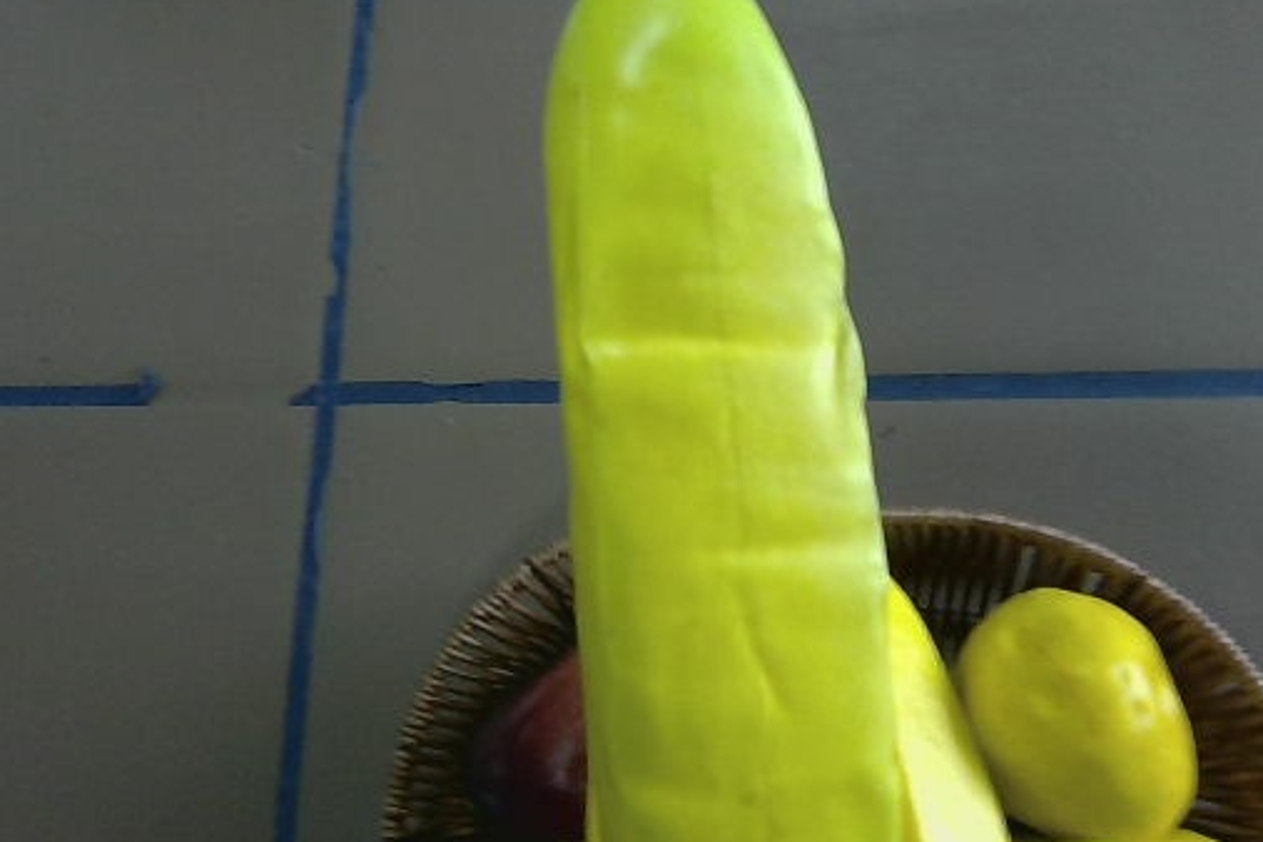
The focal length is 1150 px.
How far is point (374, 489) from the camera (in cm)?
49.8
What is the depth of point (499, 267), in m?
0.508
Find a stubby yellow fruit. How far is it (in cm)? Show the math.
Pixel: (1067, 688)
Edge pixels: (984, 756), (1172, 683)
Span in the image = sqrt((1172 - 984)**2 + (756 - 683)**2) = 202 px
Physical span ~ 6.0 cm
Distance from the camera = focal length * physical span / span in the image = 1150 * 6.0 / 202 = 34.2 cm
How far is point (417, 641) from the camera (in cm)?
47.7
